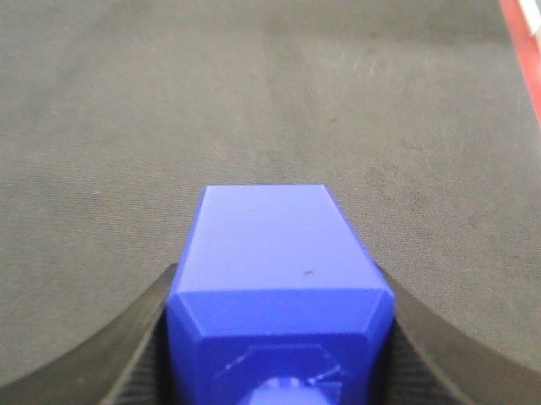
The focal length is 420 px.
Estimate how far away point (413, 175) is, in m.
0.436
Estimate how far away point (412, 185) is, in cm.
43.0
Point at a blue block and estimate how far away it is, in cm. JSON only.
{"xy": [281, 301], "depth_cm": 8.6}
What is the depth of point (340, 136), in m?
0.462
